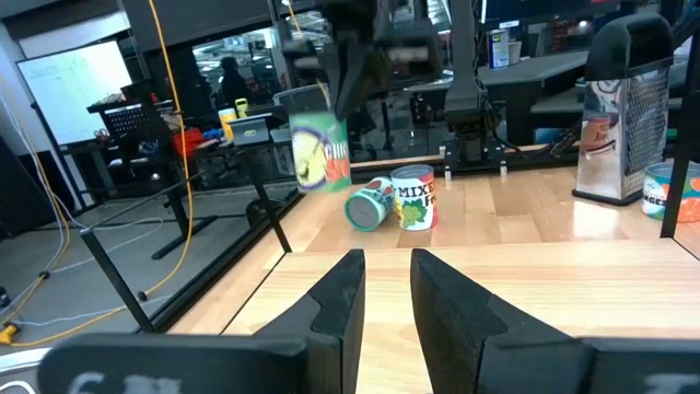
Q: does the can near (x=413, y=176) fall within 97 centimeters of gripper tips
Return JSON.
A: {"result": true}
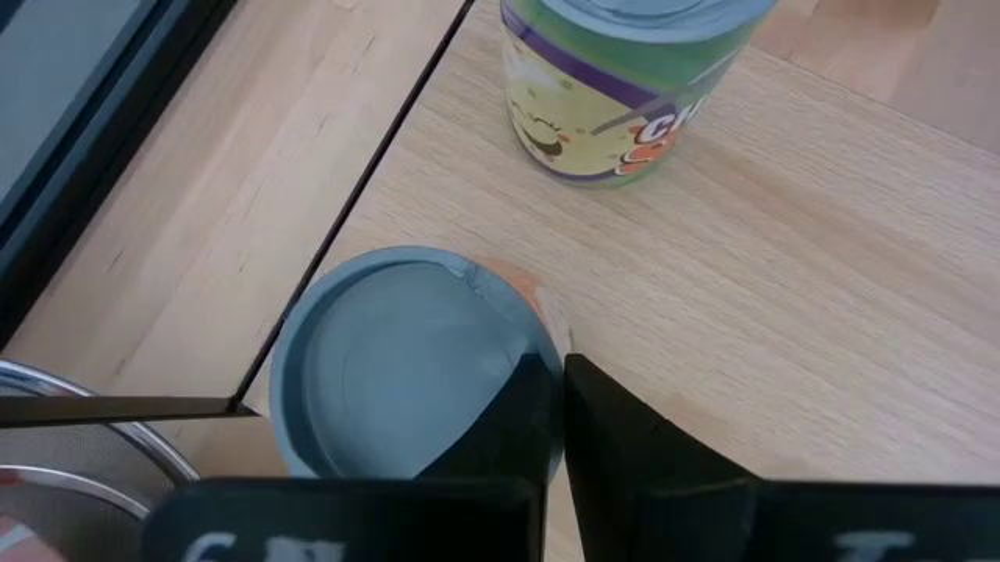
Q: does the can near (x=616, y=63) fall within 20 centimeters of gripper tips
Return JSON.
A: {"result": true}
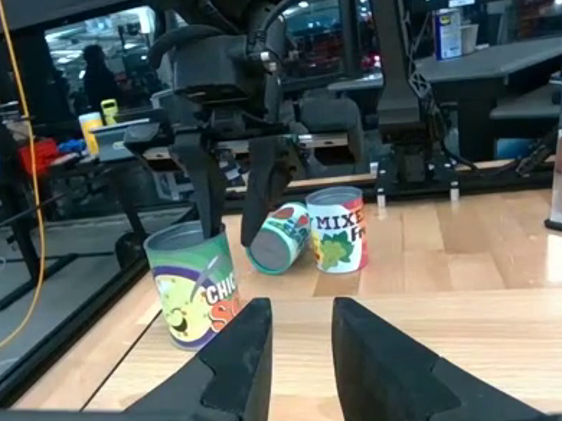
Q: does the can near (x=189, y=258) fall within 57 centimeters of gripper tips
Return JSON.
A: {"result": true}
